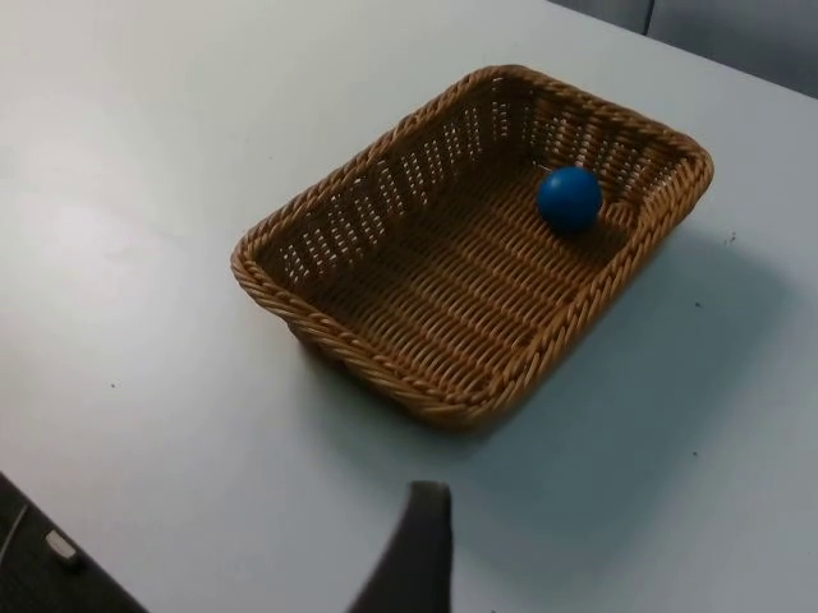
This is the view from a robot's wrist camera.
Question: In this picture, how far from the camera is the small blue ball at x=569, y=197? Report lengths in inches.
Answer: 21.2

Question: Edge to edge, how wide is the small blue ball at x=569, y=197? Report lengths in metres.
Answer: 0.044

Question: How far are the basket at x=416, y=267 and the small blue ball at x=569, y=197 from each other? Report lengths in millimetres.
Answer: 116

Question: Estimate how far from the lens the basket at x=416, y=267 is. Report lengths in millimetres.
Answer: 542

